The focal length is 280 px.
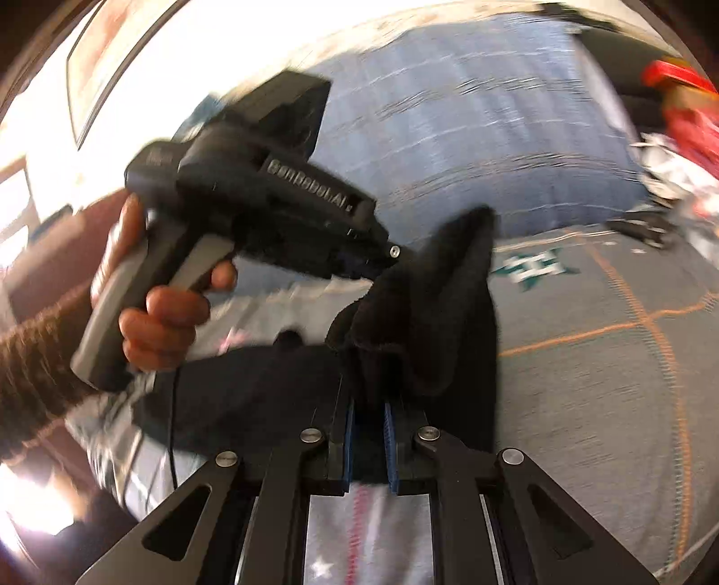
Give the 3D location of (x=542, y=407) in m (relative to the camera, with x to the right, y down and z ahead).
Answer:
(0.115, 0.064, 0.146)

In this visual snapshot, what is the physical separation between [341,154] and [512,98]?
32.0 centimetres

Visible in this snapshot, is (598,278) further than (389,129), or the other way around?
(389,129)

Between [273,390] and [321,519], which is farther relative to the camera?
[273,390]

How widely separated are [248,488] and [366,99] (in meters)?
0.538

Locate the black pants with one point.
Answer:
(432,324)

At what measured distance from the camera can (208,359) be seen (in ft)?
1.088

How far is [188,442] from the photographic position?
0.229 m

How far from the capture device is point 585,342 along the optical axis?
0.539 feet

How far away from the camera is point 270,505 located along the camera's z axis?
0.052 metres

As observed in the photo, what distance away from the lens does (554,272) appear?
24.9 centimetres

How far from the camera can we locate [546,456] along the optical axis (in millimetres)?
120

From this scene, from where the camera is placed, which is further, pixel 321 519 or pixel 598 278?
pixel 598 278

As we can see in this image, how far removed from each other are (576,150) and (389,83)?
0.343m

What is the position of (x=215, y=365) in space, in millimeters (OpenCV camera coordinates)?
(-190, 72, 309)

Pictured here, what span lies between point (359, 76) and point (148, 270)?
509 millimetres

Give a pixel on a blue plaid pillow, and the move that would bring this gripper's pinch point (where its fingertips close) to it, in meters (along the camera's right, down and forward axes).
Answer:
(472, 131), offset (0.170, -0.320, 0.226)

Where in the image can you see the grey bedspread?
(607, 396)

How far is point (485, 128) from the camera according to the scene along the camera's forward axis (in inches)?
13.64

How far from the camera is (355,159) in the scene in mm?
432
